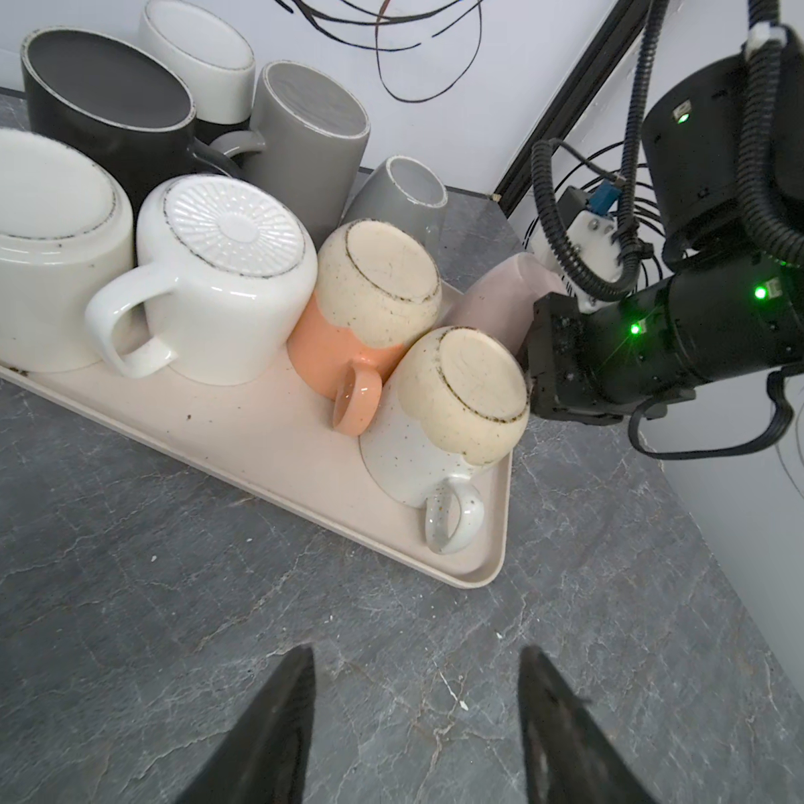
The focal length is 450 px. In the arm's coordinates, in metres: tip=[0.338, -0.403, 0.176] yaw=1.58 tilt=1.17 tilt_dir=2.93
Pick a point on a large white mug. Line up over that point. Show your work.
Large white mug: at (17, 213)
Going straight down, the gripper lands at: (245, 729)
Gap right in the picture ≈ -0.150 m
Gap up in the picture ≈ 0.167 m
Picture right, in the arm's axes = (cos(yaw), sin(yaw)) = (cos(1.58), sin(1.58)) = (-0.009, 1.000)
Picture up, in the arm's axes = (-sin(yaw), cos(yaw)) = (-1.000, -0.009)
Move = gap right · picture right + gap up · picture up = -0.150 · (-0.009, 1.000) + 0.167 · (-1.000, -0.009) = (-0.166, -0.152) m
Target = tip + move = (0.338, -0.403) + (-0.166, -0.152) = (0.172, -0.555) m
Distance to move = √((-0.166)² + (-0.152)²) = 0.225 m
Already lined up (within 0.02 m)? 0.225 ≥ 0.02, so no
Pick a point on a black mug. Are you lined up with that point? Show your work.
Black mug: at (106, 98)
Going straight down, the gripper lands at: (245, 729)
Gap right in the picture ≈ -0.146 m
Gap up in the picture ≈ 0.248 m
Picture right, in the arm's axes = (cos(yaw), sin(yaw)) = (cos(1.58), sin(1.58)) = (-0.009, 1.000)
Picture up, in the arm's axes = (-sin(yaw), cos(yaw)) = (-1.000, -0.009)
Move = gap right · picture right + gap up · picture up = -0.146 · (-0.009, 1.000) + 0.248 · (-1.000, -0.009) = (-0.247, -0.148) m
Target = tip + move = (0.338, -0.403) + (-0.247, -0.148) = (0.091, -0.551) m
Distance to move = √((-0.247)² + (-0.148)²) = 0.288 m
Lined up (within 0.02 m)? 0.288 ≥ 0.02, so no
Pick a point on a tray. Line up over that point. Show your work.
Tray: at (254, 433)
Going straight down, the gripper lands at: (245, 729)
Gap right in the picture ≈ -0.027 m
Gap up in the picture ≈ 0.146 m
Picture right, in the arm's axes = (cos(yaw), sin(yaw)) = (cos(1.58), sin(1.58)) = (-0.009, 1.000)
Picture up, in the arm's axes = (-sin(yaw), cos(yaw)) = (-1.000, -0.009)
Move = gap right · picture right + gap up · picture up = -0.027 · (-0.009, 1.000) + 0.146 · (-1.000, -0.009) = (-0.146, -0.028) m
Target = tip + move = (0.338, -0.403) + (-0.146, -0.028) = (0.192, -0.431) m
Distance to move = √((-0.146)² + (-0.028)²) = 0.149 m
Already lined up (within 0.02 m)? 0.149 ≥ 0.02, so no
